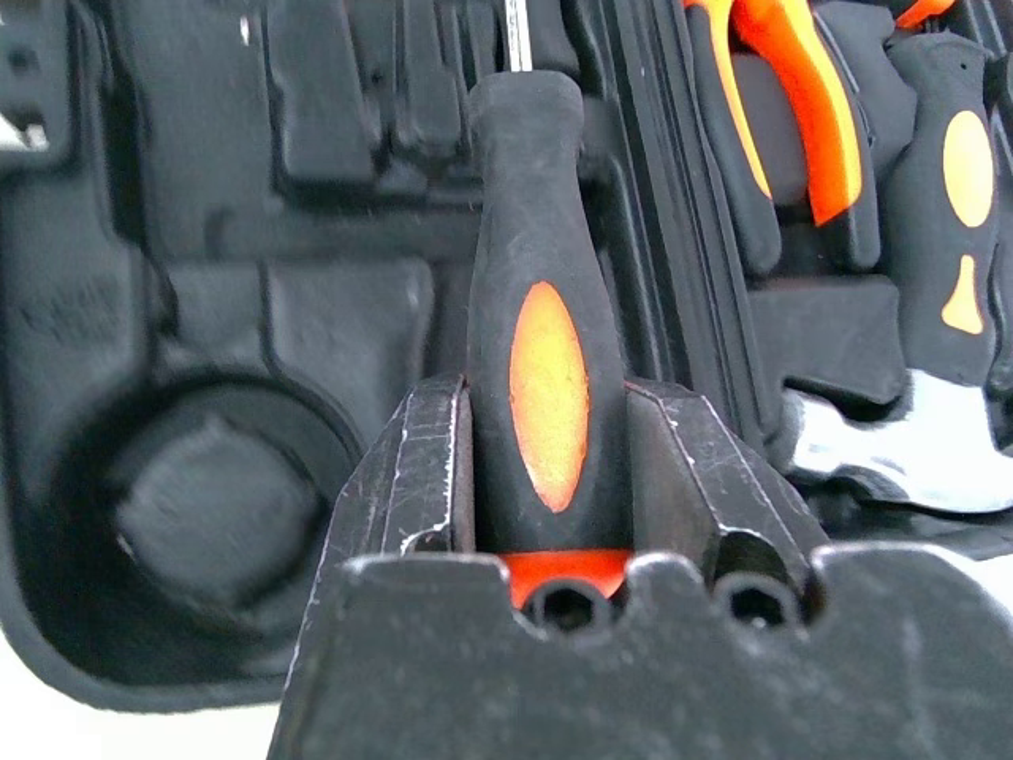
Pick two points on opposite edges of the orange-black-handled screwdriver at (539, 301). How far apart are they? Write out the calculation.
Real size: about 2.0 cm
Edge pixels: (471, 305), (609, 297)
Apparent size = sqrt((609 - 471)^2 + (305 - 297)^2) = 138 px
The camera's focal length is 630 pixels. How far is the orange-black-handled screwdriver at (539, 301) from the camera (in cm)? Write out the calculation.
Distance from the camera = focal length * real size / apparent size = 630 * 2.0 / 138 = 9.1 cm
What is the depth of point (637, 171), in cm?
15.5
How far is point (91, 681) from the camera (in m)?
0.100
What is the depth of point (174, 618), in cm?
11.3
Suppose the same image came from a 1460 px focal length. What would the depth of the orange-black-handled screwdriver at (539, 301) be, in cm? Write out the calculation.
Distance from the camera = focal length * real size / apparent size = 1460 * 2.0 / 138 = 21.2 cm
